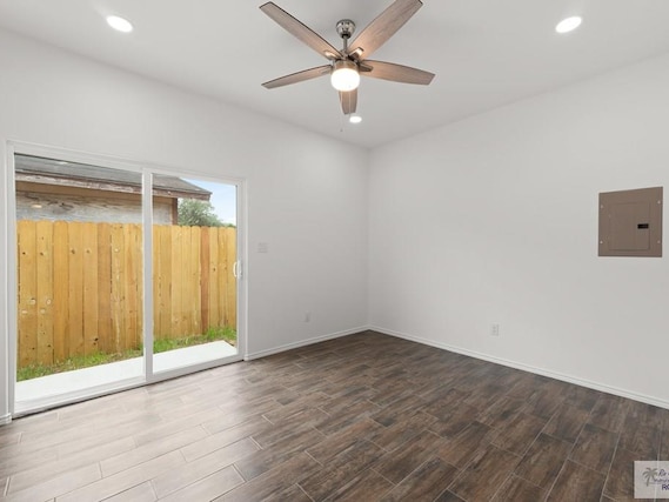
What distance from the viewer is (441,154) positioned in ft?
13.5

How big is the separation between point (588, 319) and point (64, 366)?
5138mm

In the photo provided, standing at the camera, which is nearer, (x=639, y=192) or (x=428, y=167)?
(x=639, y=192)

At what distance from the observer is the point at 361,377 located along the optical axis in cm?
320

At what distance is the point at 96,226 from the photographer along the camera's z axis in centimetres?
326

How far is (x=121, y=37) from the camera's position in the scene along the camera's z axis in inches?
98.1

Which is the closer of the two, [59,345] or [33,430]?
[33,430]

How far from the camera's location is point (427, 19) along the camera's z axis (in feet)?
7.22

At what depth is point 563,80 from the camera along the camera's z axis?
9.62 ft

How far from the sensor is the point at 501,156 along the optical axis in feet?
11.6

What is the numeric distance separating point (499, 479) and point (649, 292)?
213 centimetres

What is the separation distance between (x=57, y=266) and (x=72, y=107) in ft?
4.86

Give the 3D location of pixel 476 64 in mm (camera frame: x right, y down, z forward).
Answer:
(1248, -1635, 2713)

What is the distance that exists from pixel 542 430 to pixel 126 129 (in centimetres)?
424

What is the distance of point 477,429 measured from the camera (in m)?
2.27

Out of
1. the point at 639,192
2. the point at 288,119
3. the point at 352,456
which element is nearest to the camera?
the point at 352,456

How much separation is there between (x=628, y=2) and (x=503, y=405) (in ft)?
9.95

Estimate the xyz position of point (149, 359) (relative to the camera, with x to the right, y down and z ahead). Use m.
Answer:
(-1.79, 1.05, 3.14)

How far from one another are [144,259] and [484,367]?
372cm

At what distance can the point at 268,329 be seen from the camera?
3.93 meters

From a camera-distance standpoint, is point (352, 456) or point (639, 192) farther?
point (639, 192)

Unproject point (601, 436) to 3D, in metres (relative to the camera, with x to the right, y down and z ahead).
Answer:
(1.88, 1.31, 2.15)

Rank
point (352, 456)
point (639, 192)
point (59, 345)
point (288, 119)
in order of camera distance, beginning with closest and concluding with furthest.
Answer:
point (352, 456)
point (639, 192)
point (59, 345)
point (288, 119)
